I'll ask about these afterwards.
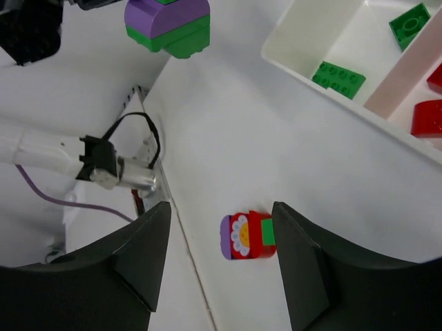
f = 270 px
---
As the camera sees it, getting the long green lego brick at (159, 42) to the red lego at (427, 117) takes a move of 23.7 centimetres right, 5.0 centimetres down and 3.8 centimetres forward.
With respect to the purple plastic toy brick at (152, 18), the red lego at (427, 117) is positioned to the right in the frame.
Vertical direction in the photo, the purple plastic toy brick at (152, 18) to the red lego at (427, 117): down.
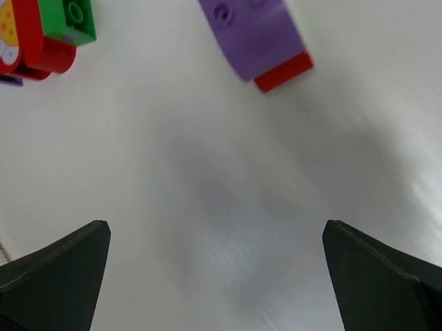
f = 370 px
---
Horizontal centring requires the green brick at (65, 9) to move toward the right.
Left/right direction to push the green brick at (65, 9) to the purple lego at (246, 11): right.
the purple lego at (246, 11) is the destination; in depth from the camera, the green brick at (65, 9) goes closer
